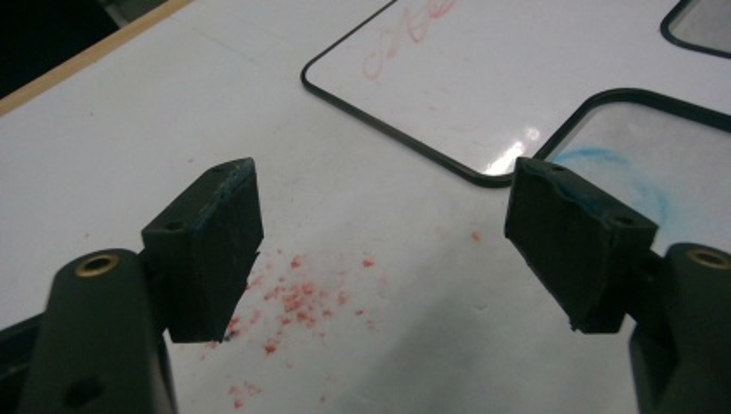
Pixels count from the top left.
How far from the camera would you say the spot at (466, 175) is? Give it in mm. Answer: 168
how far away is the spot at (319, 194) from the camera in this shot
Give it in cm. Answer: 18
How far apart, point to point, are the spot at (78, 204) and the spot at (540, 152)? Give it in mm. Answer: 257
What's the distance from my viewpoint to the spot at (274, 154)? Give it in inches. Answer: 8
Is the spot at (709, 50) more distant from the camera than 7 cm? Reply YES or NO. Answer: YES
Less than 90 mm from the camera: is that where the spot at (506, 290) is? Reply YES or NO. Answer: NO
